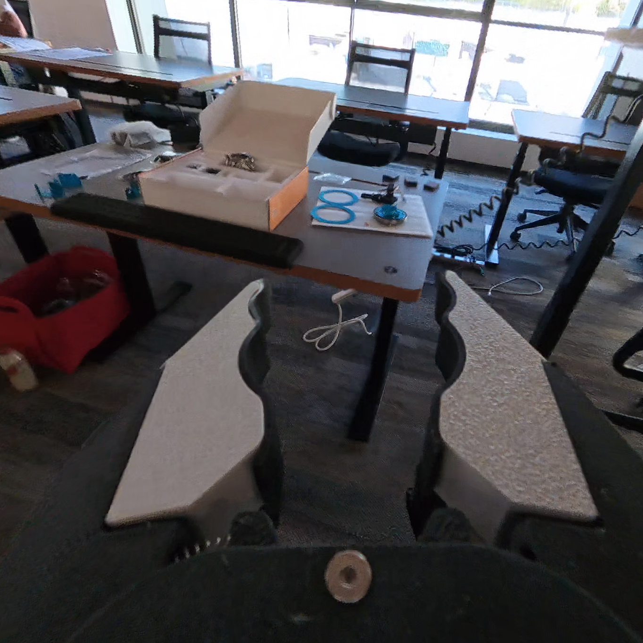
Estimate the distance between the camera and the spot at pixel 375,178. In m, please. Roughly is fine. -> 1.3 meters
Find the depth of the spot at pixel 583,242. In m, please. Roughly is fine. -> 0.9 meters
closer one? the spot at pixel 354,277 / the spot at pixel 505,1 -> the spot at pixel 354,277
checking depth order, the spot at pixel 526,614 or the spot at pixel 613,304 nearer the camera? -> the spot at pixel 526,614
